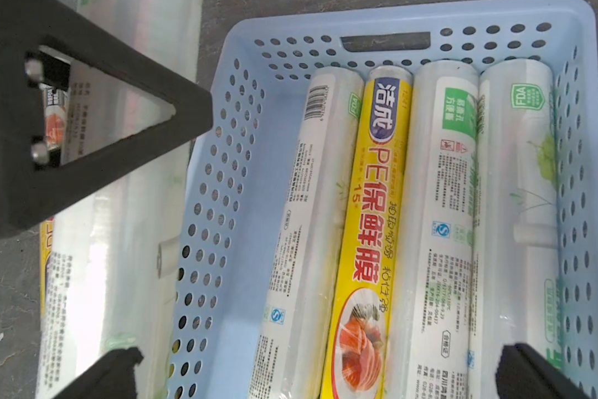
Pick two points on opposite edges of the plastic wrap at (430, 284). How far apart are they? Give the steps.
Actual span ≈ 4.5 cm
Endpoints: (395, 283), (469, 287)
Span in the image = sqrt((469 - 395)^2 + (287 - 283)^2) = 74 px
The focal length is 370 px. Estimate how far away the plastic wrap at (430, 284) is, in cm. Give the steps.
Distance from the camera = focal length * actual span / span in the image = 370 * 4.5 / 74 = 22.5 cm
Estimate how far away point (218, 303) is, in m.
0.303
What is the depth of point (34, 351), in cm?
36.2
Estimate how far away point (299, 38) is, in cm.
30.2
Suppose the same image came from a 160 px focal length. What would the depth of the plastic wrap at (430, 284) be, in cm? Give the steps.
Distance from the camera = focal length * actual span / span in the image = 160 * 4.5 / 74 = 9.7 cm
